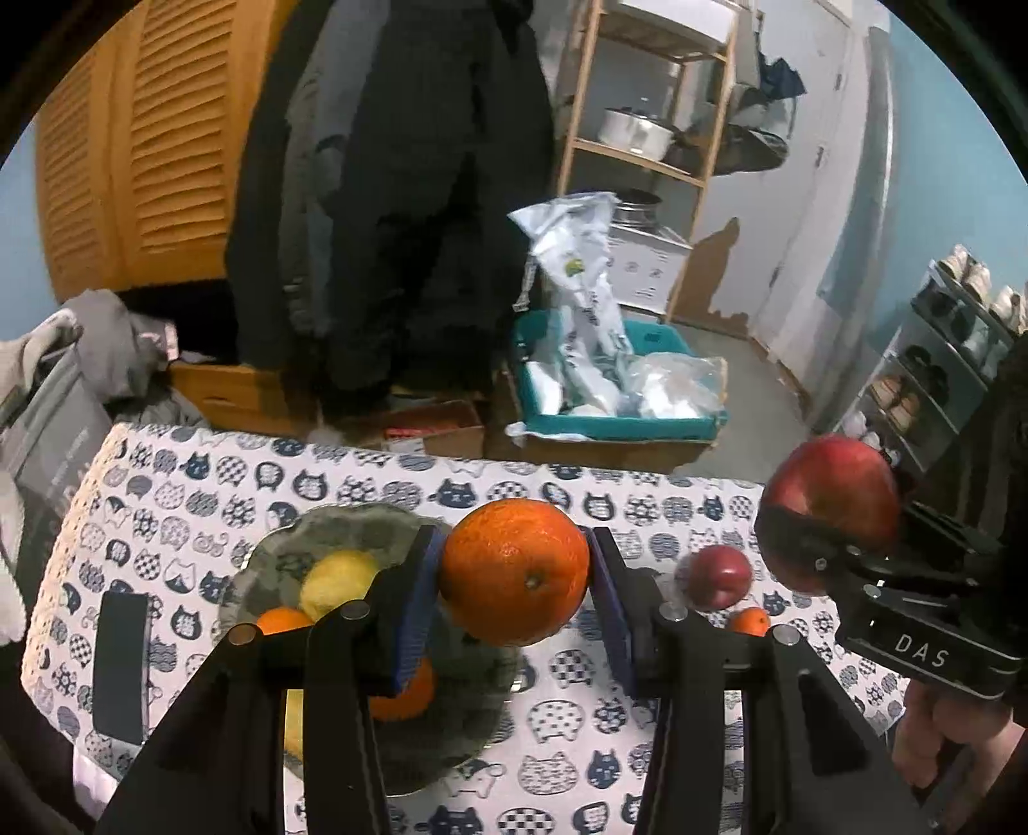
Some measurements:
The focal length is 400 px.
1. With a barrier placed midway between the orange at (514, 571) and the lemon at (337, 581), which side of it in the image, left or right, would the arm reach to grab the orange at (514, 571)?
right
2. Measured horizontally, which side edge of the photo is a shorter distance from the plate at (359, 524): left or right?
left
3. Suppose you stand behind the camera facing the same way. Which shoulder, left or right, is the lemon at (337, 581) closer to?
left
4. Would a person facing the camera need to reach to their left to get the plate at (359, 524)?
no
